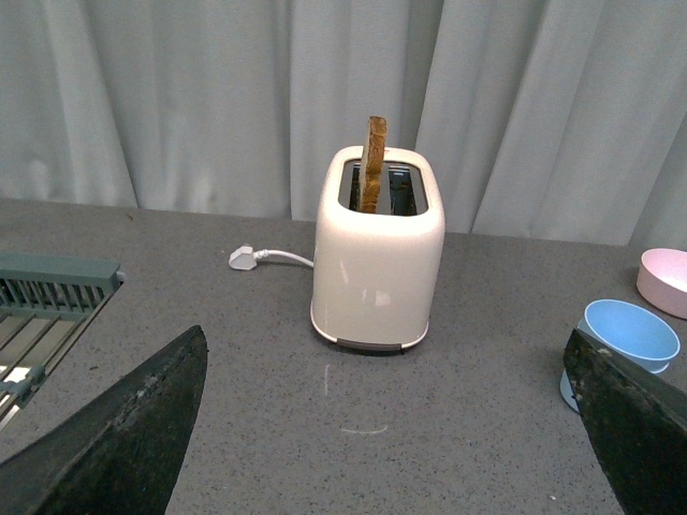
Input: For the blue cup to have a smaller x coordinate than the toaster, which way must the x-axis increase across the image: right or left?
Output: Left
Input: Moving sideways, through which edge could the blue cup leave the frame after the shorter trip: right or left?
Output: Right
